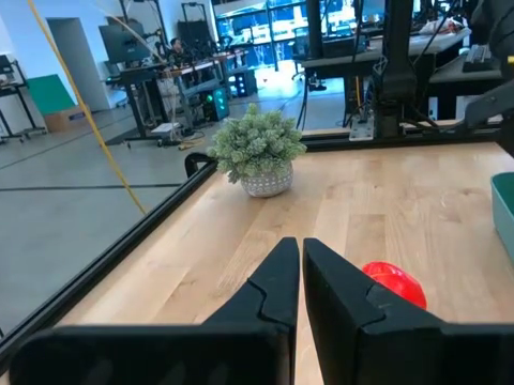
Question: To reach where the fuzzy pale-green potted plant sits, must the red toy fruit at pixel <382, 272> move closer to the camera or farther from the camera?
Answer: farther

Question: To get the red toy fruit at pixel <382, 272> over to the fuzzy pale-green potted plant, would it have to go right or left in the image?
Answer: left

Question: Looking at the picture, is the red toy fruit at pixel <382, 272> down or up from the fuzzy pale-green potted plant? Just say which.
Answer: down

